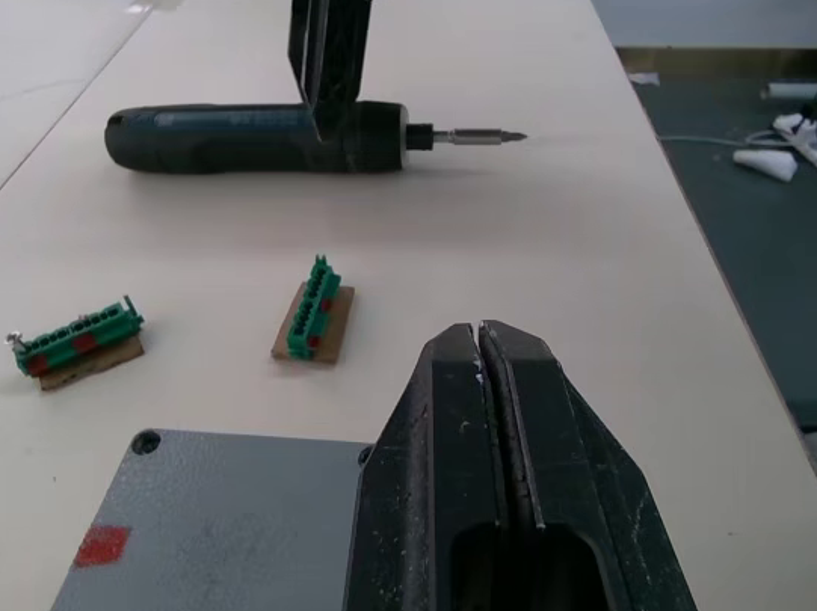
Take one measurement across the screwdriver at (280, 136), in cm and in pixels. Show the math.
Real size ≈ 22.1 cm
Edges: (104, 138), (524, 135)
Apparent size = √((524 − 104)² + (138 − 135)²) = 420 px
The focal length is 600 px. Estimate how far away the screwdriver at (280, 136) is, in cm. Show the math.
Depth = focal length × real size ÷ apparent size = 600 × 22.1 ÷ 420 = 31.6 cm
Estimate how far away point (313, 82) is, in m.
0.23
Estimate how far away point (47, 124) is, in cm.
36.5
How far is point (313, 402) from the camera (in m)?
0.21
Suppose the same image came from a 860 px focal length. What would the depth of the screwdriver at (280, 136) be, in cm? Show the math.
Depth = focal length × real size ÷ apparent size = 860 × 22.1 ÷ 420 = 45.3 cm
